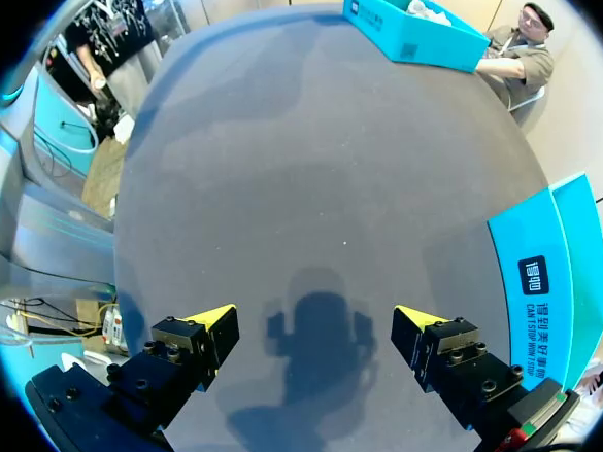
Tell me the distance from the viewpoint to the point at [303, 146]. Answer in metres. 0.311 metres
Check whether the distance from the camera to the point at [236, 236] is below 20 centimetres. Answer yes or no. no
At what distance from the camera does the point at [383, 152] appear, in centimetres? 29.9 centimetres
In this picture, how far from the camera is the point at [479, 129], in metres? 0.307 metres
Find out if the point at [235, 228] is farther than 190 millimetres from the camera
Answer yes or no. yes
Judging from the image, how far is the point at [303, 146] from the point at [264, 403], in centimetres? 37.1 centimetres
